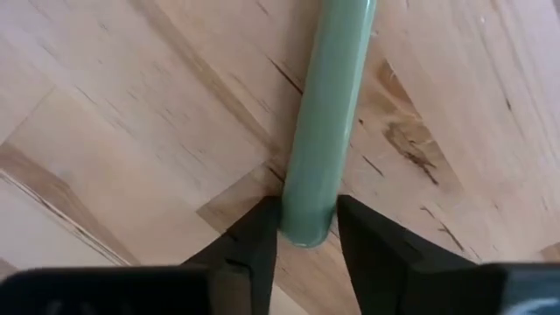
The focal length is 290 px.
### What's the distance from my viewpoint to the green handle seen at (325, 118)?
It's roughly 70 mm from the lens.

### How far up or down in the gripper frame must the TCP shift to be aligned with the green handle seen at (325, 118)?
Target offset 40 mm up.

